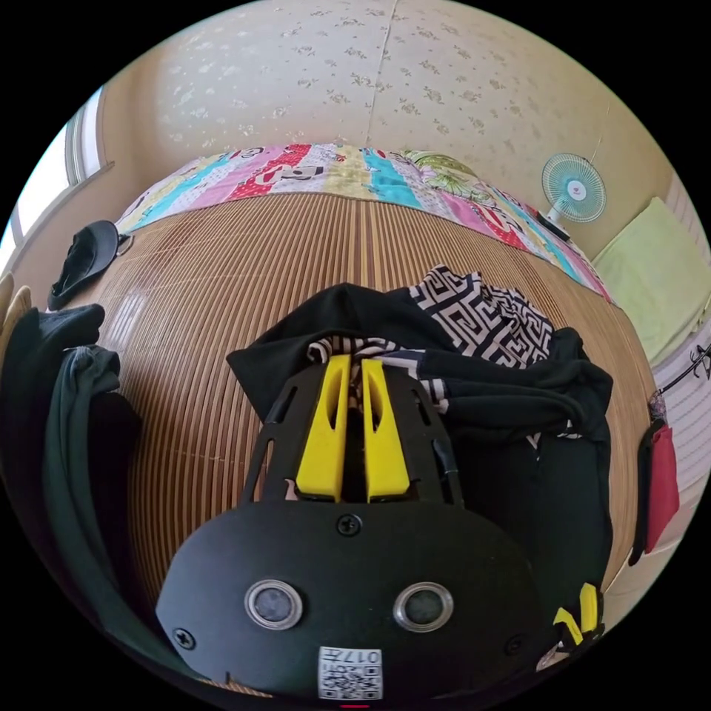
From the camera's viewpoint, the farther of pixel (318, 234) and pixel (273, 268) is pixel (318, 234).
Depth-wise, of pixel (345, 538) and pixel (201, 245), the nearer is pixel (345, 538).
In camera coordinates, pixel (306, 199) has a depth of three hundred fifty-two millimetres.
